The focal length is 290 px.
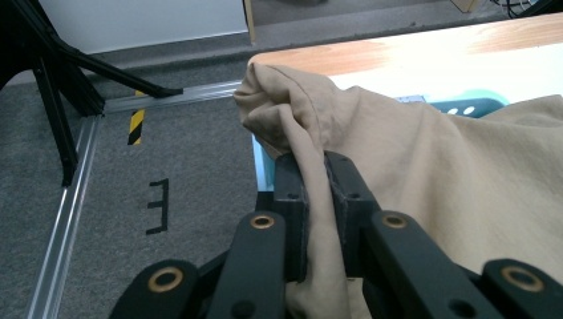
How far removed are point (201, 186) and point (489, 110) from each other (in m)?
0.89

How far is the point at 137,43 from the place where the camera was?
130.0 centimetres

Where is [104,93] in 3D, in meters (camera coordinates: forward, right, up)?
(1.270, -0.790, 0.292)

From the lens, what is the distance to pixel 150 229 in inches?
35.95

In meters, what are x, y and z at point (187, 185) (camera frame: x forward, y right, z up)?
(0.997, -0.327, -0.090)

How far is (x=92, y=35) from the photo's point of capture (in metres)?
1.22

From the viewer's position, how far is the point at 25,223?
935mm

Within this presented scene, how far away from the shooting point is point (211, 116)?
117.1cm

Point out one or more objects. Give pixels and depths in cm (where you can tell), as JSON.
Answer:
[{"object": "tan garment", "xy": [425, 173]}, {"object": "basket", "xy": [465, 105], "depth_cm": 24.3}]

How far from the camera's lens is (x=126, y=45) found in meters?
1.29

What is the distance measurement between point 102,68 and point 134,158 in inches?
14.59

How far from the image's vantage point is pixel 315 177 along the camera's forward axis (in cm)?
9.0

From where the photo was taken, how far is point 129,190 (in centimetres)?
99.1

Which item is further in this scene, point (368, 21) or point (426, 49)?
point (368, 21)

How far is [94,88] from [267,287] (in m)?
1.40

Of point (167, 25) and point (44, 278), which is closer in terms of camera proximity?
point (44, 278)

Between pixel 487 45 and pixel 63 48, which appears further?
pixel 63 48

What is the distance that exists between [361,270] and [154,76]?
56.81 inches
